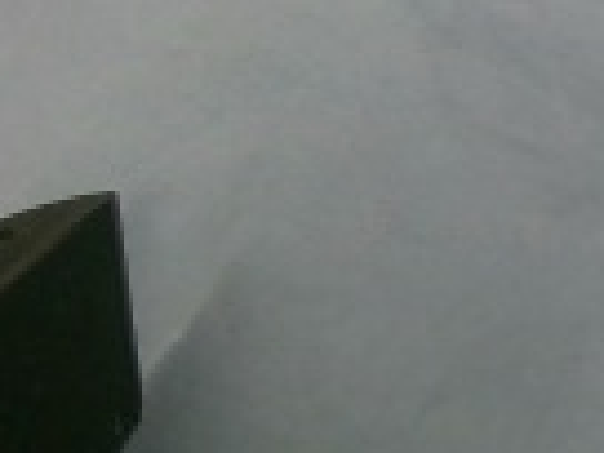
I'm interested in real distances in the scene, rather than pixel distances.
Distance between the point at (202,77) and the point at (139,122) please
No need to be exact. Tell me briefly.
roughly 1 centimeter
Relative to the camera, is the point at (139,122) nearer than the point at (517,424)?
no
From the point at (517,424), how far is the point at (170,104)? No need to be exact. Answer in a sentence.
It comes to 5 centimeters.
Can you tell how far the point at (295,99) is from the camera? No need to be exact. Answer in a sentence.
It's roughly 11 centimeters from the lens.
